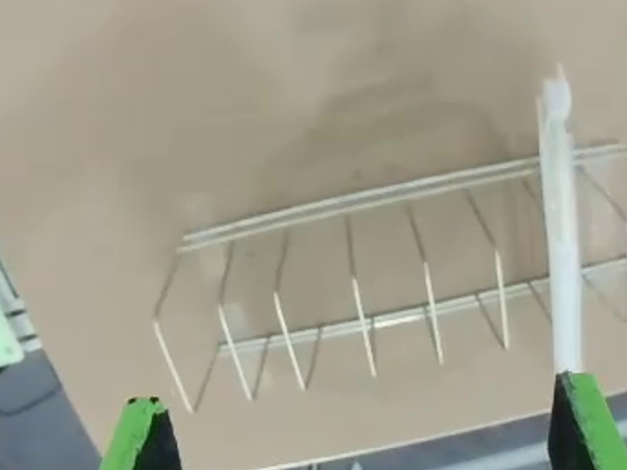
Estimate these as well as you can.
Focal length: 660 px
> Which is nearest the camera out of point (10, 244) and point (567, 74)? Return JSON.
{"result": "point (567, 74)"}
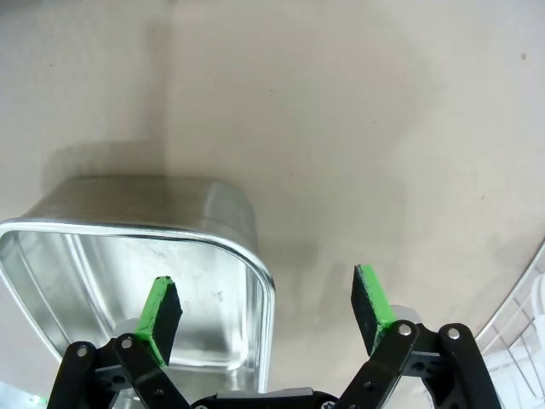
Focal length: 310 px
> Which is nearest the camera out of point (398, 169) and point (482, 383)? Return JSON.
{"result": "point (482, 383)"}
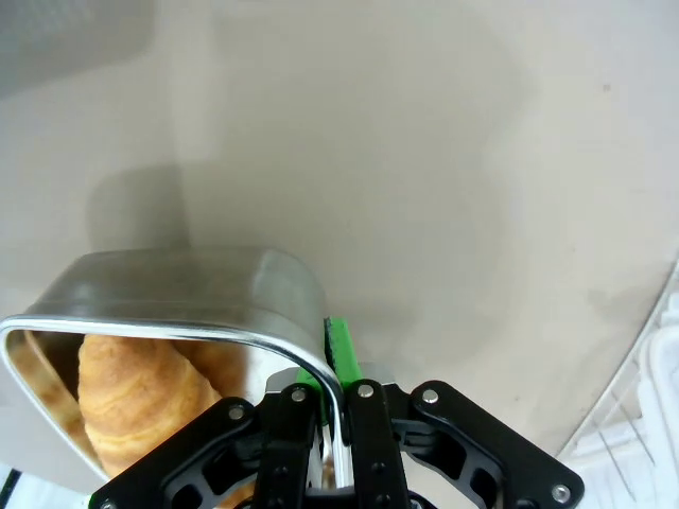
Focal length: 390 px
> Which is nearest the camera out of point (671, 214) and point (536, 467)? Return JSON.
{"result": "point (536, 467)"}
